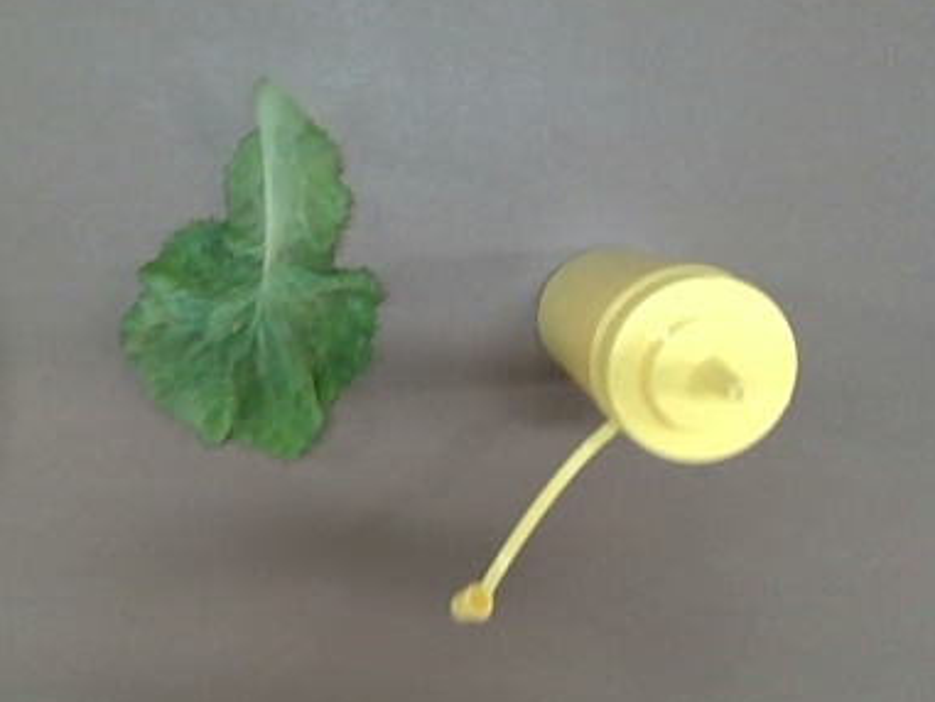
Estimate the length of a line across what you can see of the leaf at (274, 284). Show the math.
True size ≈ 14.2 cm
Edges: (183, 424), (341, 182)
Apparent size = √((341 − 183)² + (424 − 182)²) = 289 px
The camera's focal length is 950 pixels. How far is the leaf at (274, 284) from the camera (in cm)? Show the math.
Distance = focal length × true size ÷ apparent size = 950 × 14.2 ÷ 289 = 46.7 cm
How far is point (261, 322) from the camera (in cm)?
45.5
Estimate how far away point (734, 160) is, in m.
0.445
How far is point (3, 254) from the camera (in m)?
0.470
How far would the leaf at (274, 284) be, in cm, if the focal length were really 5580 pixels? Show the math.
Distance = focal length × true size ÷ apparent size = 5580 × 14.2 ÷ 289 = 274.2 cm
